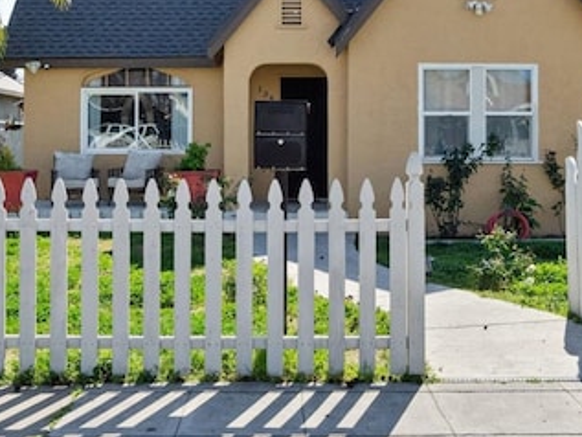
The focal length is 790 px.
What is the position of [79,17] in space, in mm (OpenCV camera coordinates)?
(-4416, -4211, 16321)

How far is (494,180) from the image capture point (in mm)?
13477

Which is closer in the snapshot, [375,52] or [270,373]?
[270,373]

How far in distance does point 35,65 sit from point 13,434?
40.6 feet

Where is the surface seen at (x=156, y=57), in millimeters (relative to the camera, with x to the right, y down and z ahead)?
(-2687, -3230, 15685)

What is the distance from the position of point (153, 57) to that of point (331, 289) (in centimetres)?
1140

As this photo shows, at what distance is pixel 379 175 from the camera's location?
13675 millimetres

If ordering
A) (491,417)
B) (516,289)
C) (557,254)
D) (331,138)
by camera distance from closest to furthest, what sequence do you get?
(491,417) < (516,289) < (557,254) < (331,138)

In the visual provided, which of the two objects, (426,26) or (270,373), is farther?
(426,26)

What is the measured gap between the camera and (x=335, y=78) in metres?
14.0

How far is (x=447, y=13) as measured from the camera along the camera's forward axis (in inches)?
519

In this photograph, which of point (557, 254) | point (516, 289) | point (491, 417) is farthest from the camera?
point (557, 254)

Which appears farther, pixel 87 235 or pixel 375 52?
pixel 375 52

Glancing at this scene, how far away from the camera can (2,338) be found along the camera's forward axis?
5379mm

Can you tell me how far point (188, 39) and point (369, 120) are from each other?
471 centimetres

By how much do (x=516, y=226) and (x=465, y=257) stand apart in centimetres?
265

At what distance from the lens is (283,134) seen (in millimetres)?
6947

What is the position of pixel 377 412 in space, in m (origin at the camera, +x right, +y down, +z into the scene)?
(0.52, 1.15, 4.82)

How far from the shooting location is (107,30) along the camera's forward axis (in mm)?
16127

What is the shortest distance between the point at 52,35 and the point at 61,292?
11.9 metres

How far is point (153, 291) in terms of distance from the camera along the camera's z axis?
5.27 metres

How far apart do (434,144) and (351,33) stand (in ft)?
7.86

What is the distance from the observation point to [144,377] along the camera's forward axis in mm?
5363
